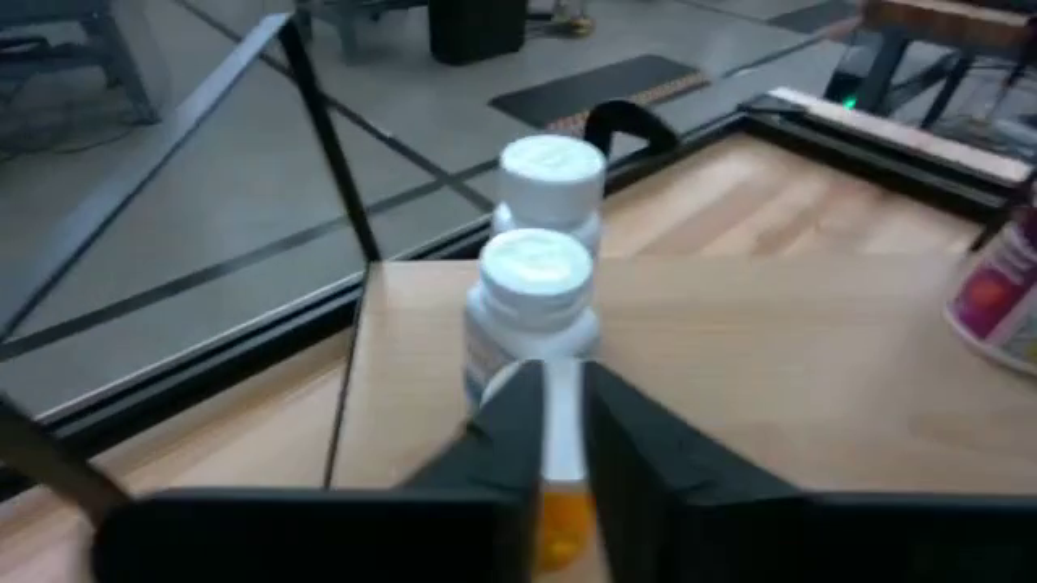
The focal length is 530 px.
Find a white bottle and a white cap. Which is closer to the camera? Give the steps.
White bottle: at (553, 164), depth ~ 21.7 cm
White cap: at (535, 261), depth ~ 18.4 cm
Depths: 18.4 < 21.7
Closer to the camera: white cap
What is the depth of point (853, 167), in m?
0.522
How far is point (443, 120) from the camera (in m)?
2.549
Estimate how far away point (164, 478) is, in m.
0.249
